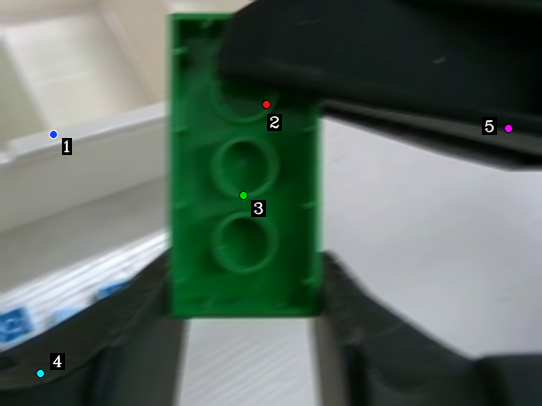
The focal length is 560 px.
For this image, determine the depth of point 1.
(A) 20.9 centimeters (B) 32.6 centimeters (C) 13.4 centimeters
A
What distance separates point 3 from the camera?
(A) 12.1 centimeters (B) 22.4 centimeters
A
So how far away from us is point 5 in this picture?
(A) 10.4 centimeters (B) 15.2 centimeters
A
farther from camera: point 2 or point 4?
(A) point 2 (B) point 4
A
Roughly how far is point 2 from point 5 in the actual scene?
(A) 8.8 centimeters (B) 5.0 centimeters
B
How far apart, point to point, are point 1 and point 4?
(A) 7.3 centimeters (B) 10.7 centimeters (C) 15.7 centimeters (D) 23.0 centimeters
C
